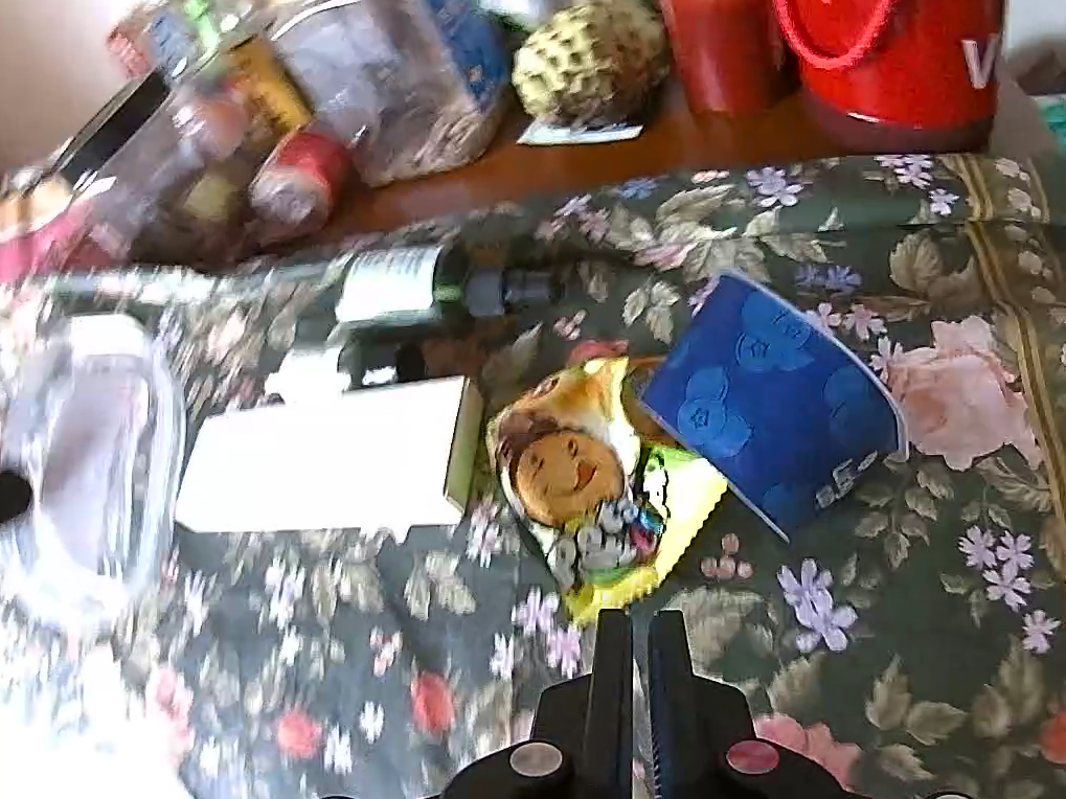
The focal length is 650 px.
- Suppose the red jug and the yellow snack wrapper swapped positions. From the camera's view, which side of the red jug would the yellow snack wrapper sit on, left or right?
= right
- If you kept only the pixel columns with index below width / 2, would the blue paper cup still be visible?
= no
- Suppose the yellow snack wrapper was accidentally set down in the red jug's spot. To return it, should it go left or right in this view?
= left
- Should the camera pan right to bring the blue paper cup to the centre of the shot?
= yes
